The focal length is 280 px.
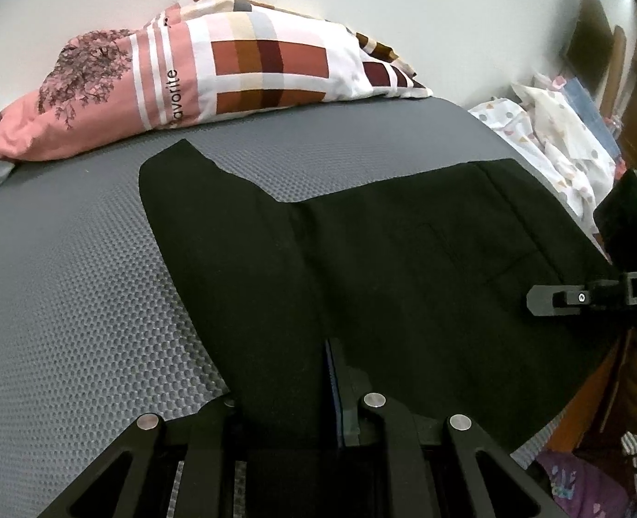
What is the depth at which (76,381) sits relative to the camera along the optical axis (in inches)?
5.06

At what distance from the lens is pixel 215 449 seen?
5.8 cm

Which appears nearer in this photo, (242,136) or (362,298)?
(362,298)

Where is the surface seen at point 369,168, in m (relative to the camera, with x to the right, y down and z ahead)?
(0.061, -0.108, 0.325)

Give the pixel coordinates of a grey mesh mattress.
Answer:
(61, 309)

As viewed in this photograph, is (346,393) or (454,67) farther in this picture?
(454,67)

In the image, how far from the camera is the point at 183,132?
12.54 inches

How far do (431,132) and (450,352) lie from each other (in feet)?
1.35

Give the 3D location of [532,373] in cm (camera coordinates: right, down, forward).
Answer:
(15.4, 7.8, 14.7)

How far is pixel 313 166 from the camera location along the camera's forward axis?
30.9 cm

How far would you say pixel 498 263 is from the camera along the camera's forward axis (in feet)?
0.61

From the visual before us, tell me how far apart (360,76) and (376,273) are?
413 millimetres

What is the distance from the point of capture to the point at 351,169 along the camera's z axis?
1.043 feet

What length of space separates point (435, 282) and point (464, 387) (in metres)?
0.07

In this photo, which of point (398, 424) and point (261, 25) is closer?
point (398, 424)

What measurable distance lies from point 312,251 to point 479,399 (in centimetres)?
14.3

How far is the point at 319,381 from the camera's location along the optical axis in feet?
0.35

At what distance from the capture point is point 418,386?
139mm
